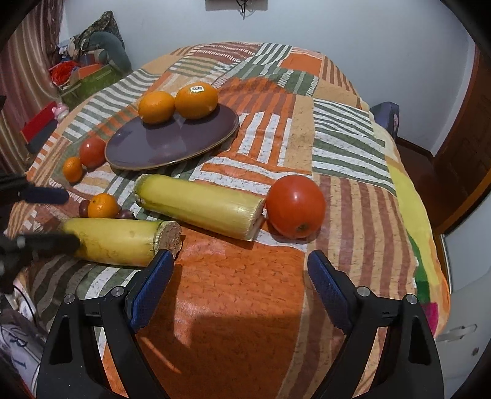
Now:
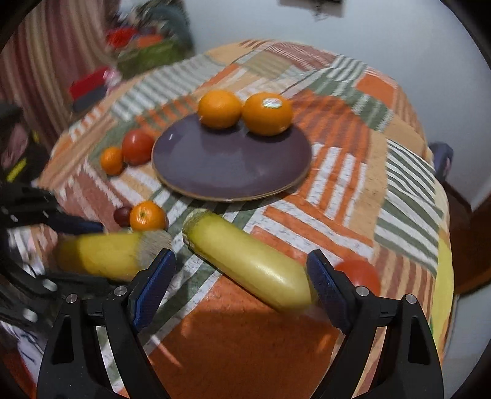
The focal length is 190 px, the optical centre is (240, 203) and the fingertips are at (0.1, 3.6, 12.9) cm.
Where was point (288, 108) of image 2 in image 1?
[213, 91]
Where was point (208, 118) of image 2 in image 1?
[148, 116]
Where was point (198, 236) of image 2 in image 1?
[147, 190]
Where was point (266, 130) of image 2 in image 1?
[197, 113]
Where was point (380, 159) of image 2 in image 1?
[307, 112]
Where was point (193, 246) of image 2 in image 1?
[144, 202]
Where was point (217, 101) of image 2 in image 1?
[152, 99]
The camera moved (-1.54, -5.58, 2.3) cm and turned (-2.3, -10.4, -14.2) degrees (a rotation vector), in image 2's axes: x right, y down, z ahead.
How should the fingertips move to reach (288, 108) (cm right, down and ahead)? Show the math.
Same point in image 1: (213, 91)
Lens distortion: too large to triangulate
Estimated depth ≈ 21.1 cm
Right of the camera ≈ 6.1 cm
Down from the camera ≈ -11.9 cm
Offset = (right, down, depth) - fingertips = (6.1, -11.9, 21.1) - (0.1, 3.6, 12.9) = (6.0, -15.5, 8.2) cm
If I closed now, would that point be between the fingertips? no
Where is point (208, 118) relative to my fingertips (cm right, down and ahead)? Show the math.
Same point in image 1: (148, 116)
Lens distortion: too large to triangulate
Estimated depth ≈ 23.0 cm
Right of the camera ≈ -4.1 cm
Down from the camera ≈ -11.2 cm
Offset = (right, down, depth) - fingertips = (-4.1, -11.2, 23.0) - (0.1, 3.6, 12.9) = (-4.2, -14.8, 10.1) cm
If I closed now, would that point be between the fingertips? no
